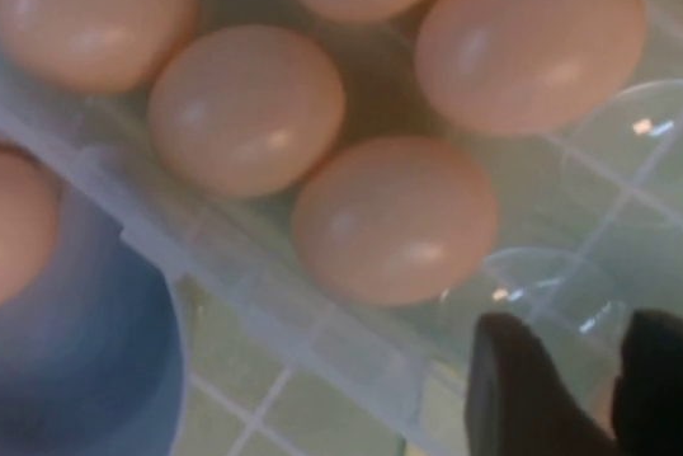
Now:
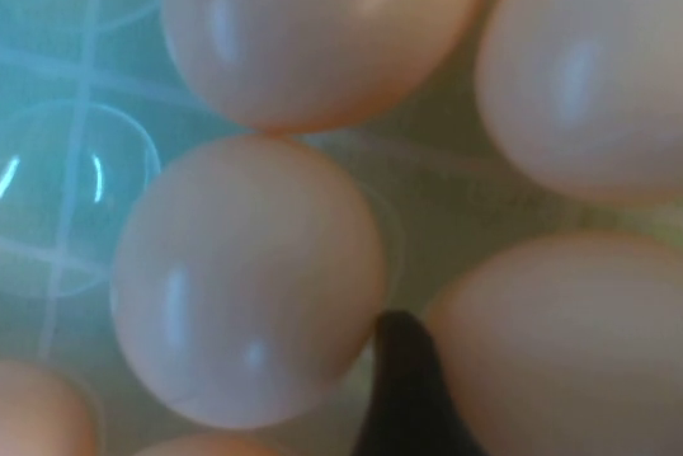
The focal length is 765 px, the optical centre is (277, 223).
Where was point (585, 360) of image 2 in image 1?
[568, 8]
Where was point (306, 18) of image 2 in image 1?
out of view
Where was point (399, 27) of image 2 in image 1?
out of view
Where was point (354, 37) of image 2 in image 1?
out of view
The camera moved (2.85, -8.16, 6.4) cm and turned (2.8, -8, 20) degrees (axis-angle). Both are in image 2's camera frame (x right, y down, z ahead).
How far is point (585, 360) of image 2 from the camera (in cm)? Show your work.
Match in image 1: (568, 8)
Lens distortion: small
With the camera's turn undone = (568, 8) rotated by (-2.8, 8, -20) degrees = (598, -72)
Parallax in y = -72 − 360 = -432 px
Pixels from centre = -72 − 223 = -295 px
Depth = (focal length × move down − pixels from centre × move ahead) ÷ parallax = (765 × (-8.16) − (-295) × 6.4) ÷ (-432) = (-6242.4 − (-1888)) ÷ (-432) = -4354.4 ÷ (-432) = 10.1 cm
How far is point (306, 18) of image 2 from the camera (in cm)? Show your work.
Match in image 1: out of view, so can't triangulate
Depth by eye ≈ 10.5 cm
